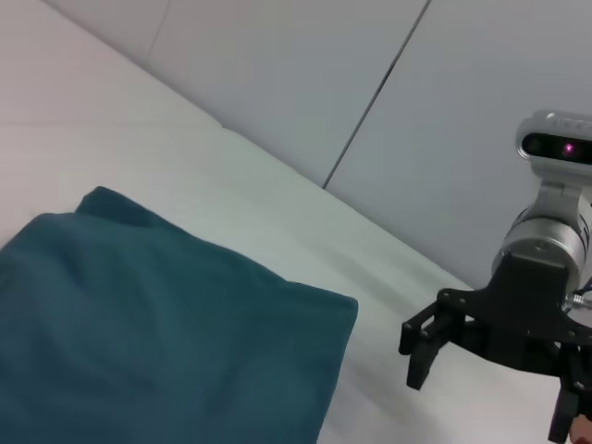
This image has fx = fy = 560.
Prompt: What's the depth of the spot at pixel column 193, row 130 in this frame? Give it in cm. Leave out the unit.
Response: 80.7

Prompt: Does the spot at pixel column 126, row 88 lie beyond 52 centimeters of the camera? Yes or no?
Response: yes

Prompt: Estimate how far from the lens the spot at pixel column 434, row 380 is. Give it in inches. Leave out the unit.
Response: 19.9

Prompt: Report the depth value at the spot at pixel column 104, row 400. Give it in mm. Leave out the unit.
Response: 293

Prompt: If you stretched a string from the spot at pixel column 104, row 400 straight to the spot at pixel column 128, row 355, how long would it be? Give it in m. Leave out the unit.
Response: 0.041

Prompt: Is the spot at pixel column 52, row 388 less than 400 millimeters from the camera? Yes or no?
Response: yes

